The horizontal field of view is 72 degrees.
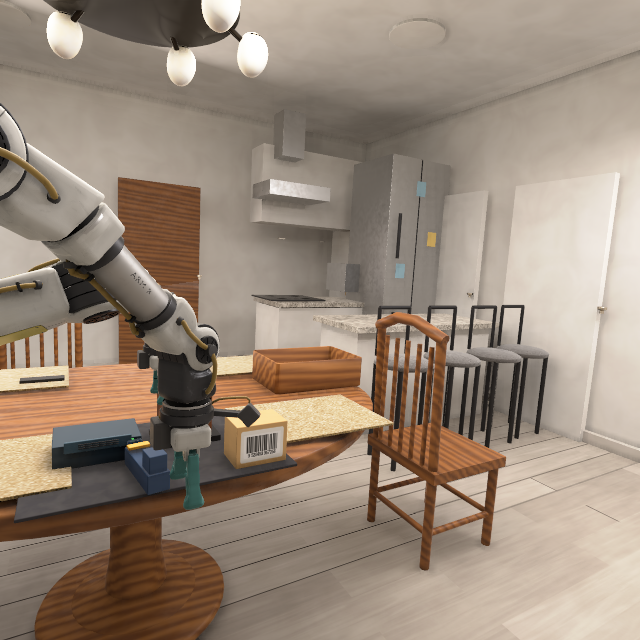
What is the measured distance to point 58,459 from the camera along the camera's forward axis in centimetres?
105.8

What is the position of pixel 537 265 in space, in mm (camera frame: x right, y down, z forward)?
(1887, -473, 3841)

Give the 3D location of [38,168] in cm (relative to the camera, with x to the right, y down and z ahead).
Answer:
(-23.8, -12.8, 37.5)

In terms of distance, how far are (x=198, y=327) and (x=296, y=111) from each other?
196.76 inches

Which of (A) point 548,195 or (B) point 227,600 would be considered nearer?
(B) point 227,600

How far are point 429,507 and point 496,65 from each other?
3.469 meters

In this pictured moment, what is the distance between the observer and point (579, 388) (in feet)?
11.628

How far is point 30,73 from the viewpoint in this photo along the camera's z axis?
4.218 meters

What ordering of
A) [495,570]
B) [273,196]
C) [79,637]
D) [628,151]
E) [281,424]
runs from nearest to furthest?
[281,424] < [79,637] < [495,570] < [628,151] < [273,196]

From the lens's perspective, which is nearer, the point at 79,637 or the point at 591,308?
the point at 79,637

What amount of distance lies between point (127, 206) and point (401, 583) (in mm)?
4323

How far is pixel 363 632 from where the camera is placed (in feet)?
5.271

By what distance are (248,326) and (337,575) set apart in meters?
4.037

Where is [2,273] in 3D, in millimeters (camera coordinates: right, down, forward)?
(-3104, -455, 4327)

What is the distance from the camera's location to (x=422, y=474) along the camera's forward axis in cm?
192.9

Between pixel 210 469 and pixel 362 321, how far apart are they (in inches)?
101.13

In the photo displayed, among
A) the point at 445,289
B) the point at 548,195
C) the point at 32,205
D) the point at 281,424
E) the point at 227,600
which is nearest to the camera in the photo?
the point at 32,205

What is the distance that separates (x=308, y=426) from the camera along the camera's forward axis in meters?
1.419

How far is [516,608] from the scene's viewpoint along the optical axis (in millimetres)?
1761

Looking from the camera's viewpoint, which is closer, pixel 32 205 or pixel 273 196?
pixel 32 205

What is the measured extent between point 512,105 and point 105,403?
4.308m

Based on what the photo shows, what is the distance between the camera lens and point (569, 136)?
368.8 centimetres

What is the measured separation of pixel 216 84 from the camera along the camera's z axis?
4.311 m
